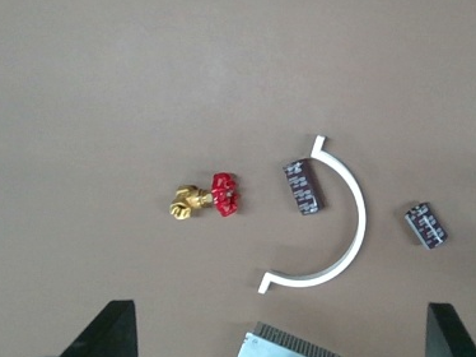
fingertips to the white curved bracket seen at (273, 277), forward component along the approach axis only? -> 404 mm
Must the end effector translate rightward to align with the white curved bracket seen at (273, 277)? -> no
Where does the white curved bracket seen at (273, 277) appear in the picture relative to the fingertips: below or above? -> above
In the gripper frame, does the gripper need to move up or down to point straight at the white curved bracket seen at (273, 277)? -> down
